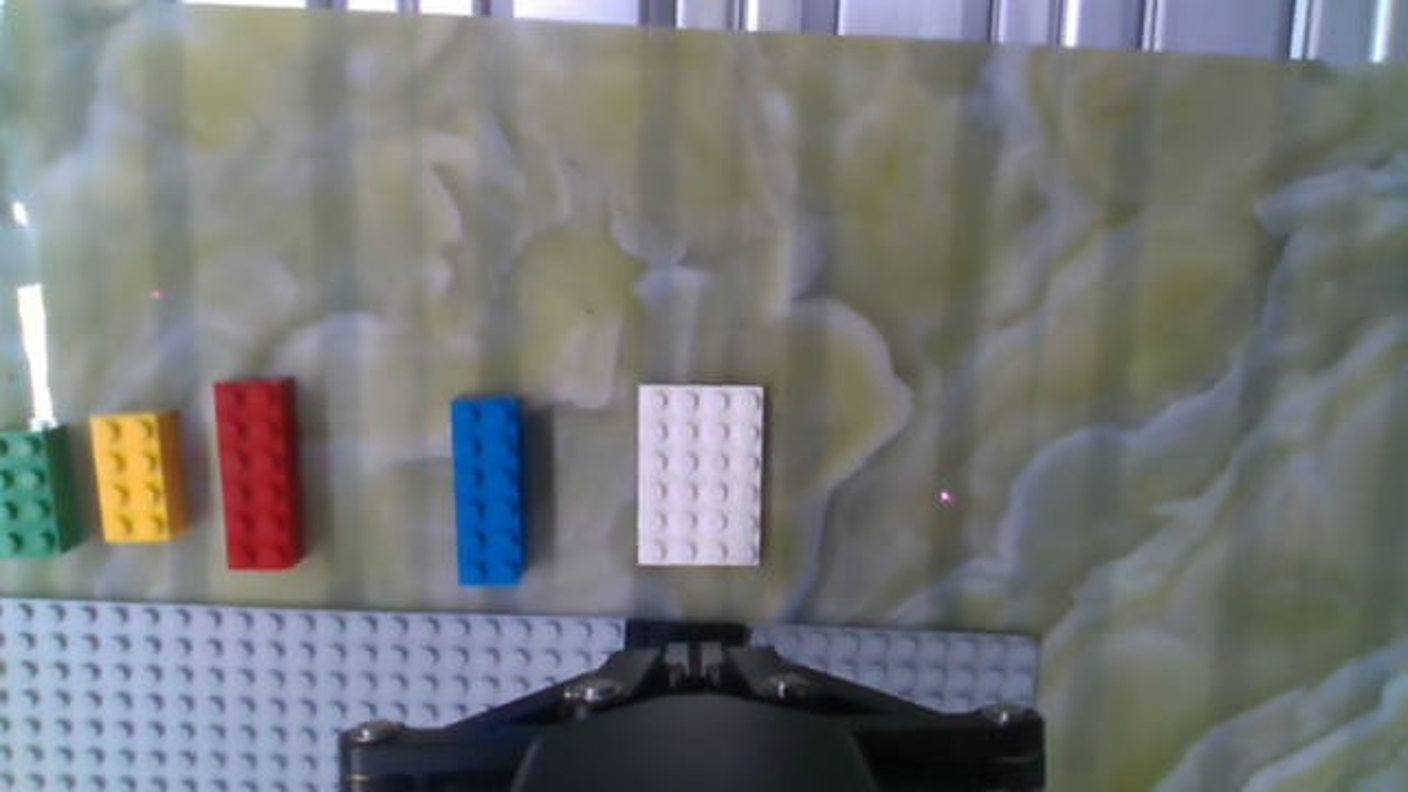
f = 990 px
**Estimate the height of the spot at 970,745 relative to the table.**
It's 6 in up.

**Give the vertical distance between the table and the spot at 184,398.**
It's 0 in up.

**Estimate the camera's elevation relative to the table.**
It's 10 in up.

